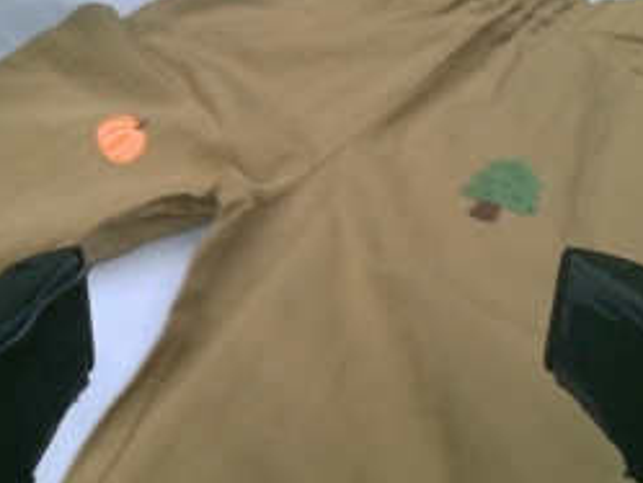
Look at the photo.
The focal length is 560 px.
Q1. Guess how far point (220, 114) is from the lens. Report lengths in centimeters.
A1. Around 27.9 centimeters.

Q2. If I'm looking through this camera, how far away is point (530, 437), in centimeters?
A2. Roughly 18.0 centimeters from the viewpoint.

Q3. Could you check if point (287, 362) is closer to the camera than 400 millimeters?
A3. yes

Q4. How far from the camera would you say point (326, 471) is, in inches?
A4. It's about 6.8 inches away.

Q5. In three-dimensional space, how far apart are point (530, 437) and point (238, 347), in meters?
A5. 0.099 meters

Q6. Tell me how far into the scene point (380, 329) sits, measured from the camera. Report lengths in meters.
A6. About 0.205 meters.

